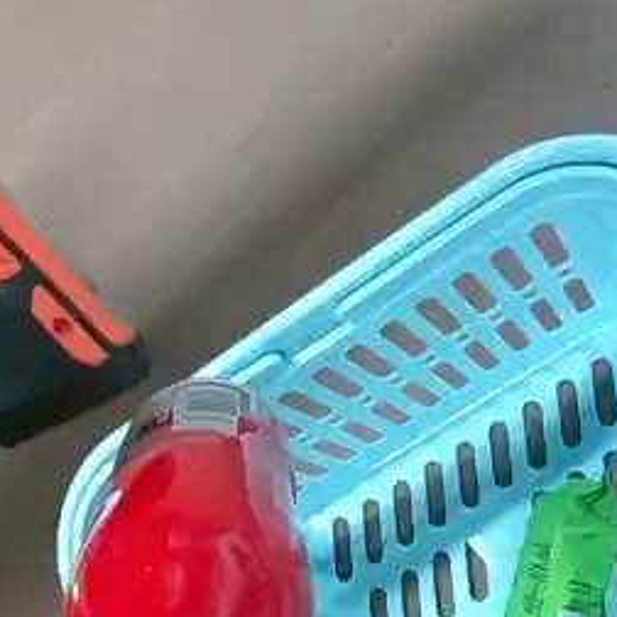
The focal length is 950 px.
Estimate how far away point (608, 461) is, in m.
0.509
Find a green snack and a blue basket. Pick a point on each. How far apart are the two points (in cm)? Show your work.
Green snack: pixel (576, 532), depth ≈ 46.4 cm
Blue basket: pixel (581, 314), depth ≈ 50.1 cm
Gap across the image ≈ 11.1 cm
Depth gap = 50.1 - 46.4 = 3.7 cm
Total distance = √(gap across the image² + depth gap²) = √(11.1² + 3.7²) = 11.7 cm
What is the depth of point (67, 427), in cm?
67.9
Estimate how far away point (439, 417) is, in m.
0.543
